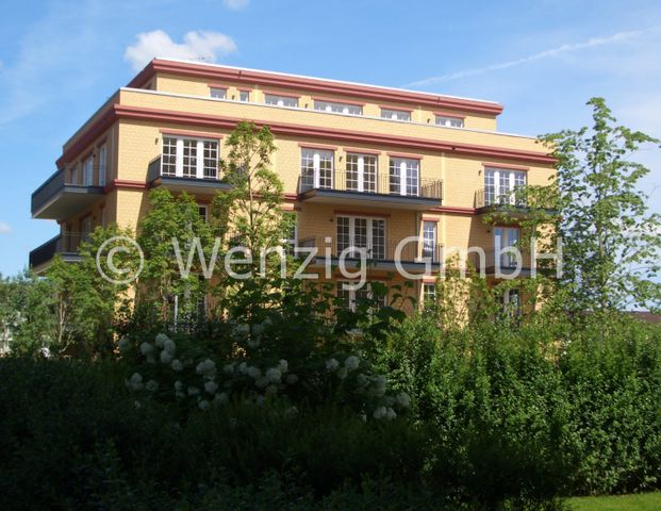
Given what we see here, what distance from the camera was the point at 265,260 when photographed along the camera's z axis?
31.1 metres

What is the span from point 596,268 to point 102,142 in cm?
2368

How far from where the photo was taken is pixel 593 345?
14.9 meters

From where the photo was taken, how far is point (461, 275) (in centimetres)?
3806

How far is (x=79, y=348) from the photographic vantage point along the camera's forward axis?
562 inches

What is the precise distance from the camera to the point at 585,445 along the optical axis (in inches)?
566

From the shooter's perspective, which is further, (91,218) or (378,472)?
(91,218)

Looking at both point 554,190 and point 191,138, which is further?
point 191,138

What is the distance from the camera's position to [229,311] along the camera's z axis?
1061 cm

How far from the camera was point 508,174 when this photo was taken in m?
43.2

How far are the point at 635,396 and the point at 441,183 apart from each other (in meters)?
26.5

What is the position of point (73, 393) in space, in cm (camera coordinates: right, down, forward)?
(-214, 115, 701)

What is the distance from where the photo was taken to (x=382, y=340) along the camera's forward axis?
9820 mm

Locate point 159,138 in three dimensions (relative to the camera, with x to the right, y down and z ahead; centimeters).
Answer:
(-735, -500, 3616)

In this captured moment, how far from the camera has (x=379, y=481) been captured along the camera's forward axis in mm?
5285

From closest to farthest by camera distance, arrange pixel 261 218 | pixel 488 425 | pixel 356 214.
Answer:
pixel 488 425 → pixel 261 218 → pixel 356 214

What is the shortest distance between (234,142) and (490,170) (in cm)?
1486

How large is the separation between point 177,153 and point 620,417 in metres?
25.6

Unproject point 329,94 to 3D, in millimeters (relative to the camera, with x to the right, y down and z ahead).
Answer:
(-60, -9032, 47188)

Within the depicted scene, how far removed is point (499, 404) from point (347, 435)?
8.34 m

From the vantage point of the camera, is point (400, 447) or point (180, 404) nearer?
point (400, 447)

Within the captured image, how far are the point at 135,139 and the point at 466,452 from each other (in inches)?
1250

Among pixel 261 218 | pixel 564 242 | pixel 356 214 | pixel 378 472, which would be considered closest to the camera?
pixel 378 472
